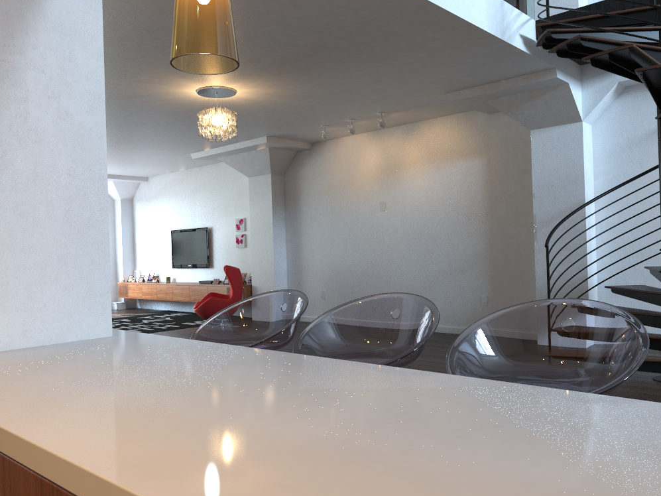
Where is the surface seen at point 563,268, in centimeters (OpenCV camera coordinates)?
(267, 24, 675)

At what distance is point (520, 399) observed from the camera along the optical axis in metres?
1.23

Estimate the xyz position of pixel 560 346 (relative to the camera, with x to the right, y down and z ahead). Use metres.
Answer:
(0.69, 0.30, 1.77)

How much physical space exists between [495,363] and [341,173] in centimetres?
777

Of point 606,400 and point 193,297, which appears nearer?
point 606,400

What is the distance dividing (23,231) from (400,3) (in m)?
3.22

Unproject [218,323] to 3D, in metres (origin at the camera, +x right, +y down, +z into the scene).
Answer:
(-0.50, 0.34, 2.64)

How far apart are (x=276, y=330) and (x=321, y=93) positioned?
461cm

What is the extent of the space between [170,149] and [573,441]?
9.71 metres

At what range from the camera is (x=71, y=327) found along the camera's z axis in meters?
2.31

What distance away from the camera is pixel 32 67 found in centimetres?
223

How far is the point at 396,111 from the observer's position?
305 inches

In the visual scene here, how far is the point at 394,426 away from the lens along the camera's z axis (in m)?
1.07

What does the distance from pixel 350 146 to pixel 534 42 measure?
3.98 metres

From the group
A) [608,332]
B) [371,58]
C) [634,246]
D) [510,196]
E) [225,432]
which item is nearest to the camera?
[225,432]

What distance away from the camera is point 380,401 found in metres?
1.25

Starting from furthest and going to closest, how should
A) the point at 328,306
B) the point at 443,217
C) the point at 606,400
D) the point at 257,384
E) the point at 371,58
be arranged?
the point at 328,306 > the point at 443,217 > the point at 371,58 > the point at 257,384 > the point at 606,400

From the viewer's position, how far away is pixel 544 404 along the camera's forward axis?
3.89 feet

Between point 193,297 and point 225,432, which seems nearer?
point 225,432

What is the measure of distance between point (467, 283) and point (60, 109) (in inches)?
252

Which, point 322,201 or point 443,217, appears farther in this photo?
point 322,201

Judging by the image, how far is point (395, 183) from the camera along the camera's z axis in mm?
8692

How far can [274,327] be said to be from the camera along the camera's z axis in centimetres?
265
